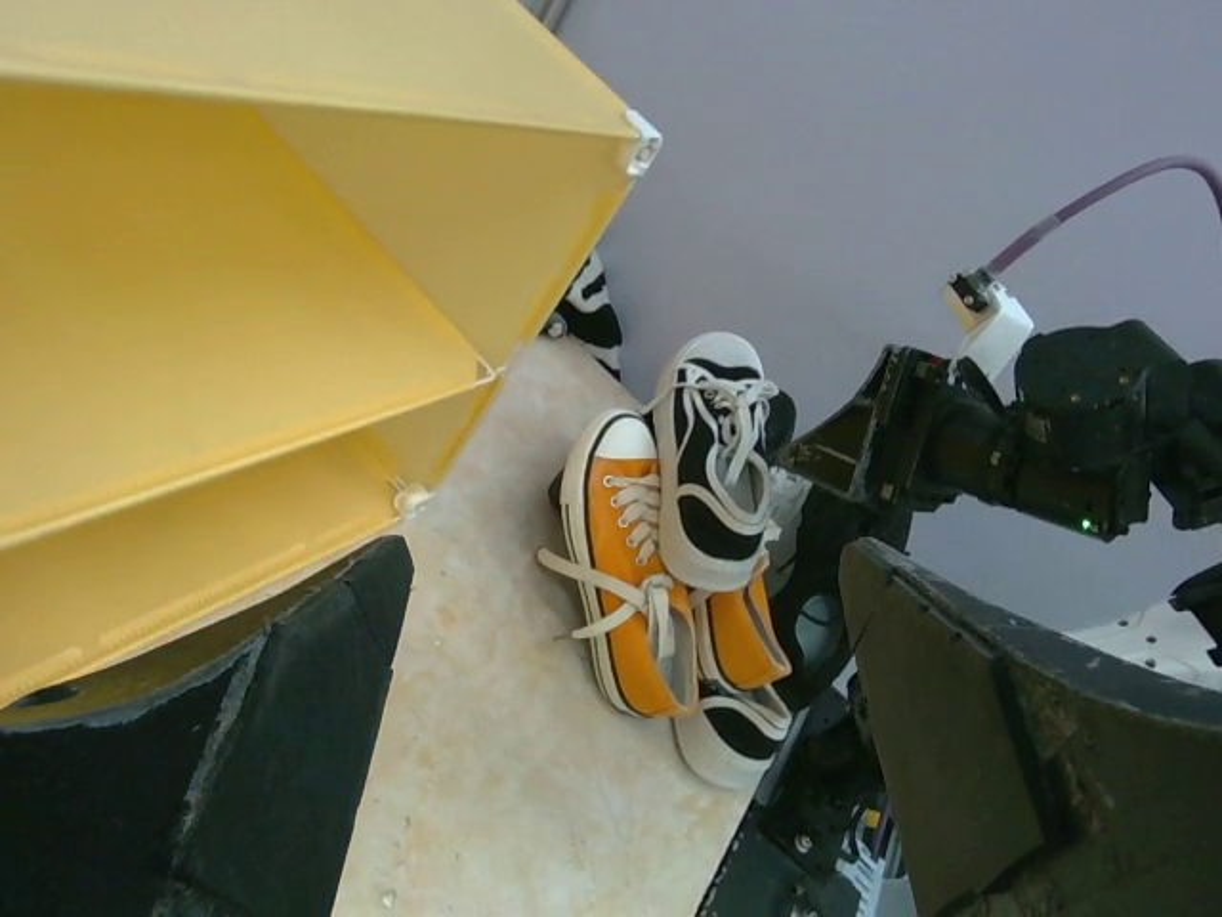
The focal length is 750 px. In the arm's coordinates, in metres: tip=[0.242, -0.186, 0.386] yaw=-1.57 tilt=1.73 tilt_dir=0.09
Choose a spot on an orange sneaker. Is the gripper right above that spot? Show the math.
Orange sneaker: pixel (638, 629)
Where the gripper would land: (348, 909)
Gap right in the image ~ 0.172 m
Gap up in the image ~ 0.254 m
Image right, in the arm's axes = (cos(yaw), sin(yaw)) = (cos(-1.57), sin(-1.57)) = (0.001, -1.000)
Image up, in the arm's axes = (-sin(yaw), cos(yaw)) = (1.000, 0.001)
Move = gap right * image right + gap up * image up = 0.172 * (0.001, -1.000) + 0.254 * (1.000, 0.001) = (0.254, -0.172) m
Target = tip + move = (0.242, -0.186) + (0.254, -0.172) = (0.496, -0.358) m
Length of the move = sqrt(0.254**2 + (-0.172)**2) = 0.307 m
Lined up (within 0.02 m)? 0.307 >= 0.02, so no
